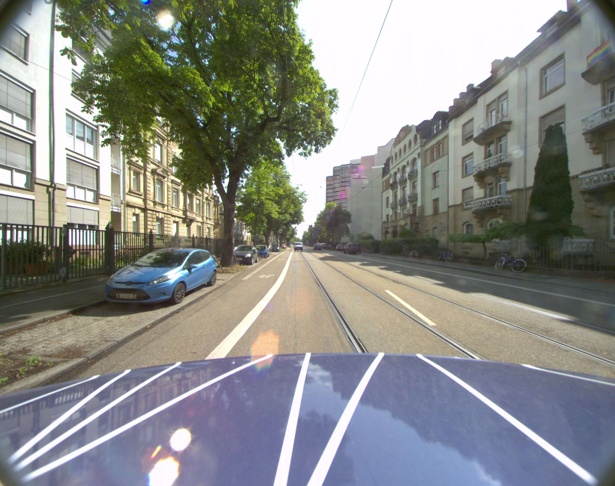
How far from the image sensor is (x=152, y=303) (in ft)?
17.0

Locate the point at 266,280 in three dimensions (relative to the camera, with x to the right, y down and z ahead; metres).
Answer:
(-1.95, 1.62, 9.96)

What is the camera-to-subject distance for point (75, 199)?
45.3 ft

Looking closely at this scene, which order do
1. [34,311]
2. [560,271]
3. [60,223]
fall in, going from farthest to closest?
[60,223], [560,271], [34,311]

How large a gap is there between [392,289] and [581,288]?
748 cm

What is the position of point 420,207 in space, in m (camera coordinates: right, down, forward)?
(15.67, -5.30, 30.19)

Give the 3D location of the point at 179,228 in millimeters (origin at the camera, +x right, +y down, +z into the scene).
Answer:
(-15485, -2029, 25918)

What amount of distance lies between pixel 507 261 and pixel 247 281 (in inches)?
555

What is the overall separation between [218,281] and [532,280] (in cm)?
1429

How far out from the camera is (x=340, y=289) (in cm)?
765

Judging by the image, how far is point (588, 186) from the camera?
12769mm

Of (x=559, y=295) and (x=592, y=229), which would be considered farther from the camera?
(x=592, y=229)

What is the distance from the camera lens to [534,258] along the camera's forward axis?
37.7ft

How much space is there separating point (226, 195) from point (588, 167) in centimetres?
2162

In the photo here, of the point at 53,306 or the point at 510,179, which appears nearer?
the point at 53,306

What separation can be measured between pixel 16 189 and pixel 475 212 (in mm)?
31754

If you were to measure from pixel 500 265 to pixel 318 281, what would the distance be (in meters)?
10.9

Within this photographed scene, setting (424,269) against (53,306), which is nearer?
(53,306)

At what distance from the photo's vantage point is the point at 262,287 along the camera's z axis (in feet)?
27.5

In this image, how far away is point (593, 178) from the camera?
39.6ft

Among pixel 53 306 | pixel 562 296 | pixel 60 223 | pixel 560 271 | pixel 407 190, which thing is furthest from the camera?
pixel 407 190

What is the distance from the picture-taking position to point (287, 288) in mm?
8086

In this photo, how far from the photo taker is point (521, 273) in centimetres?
1105
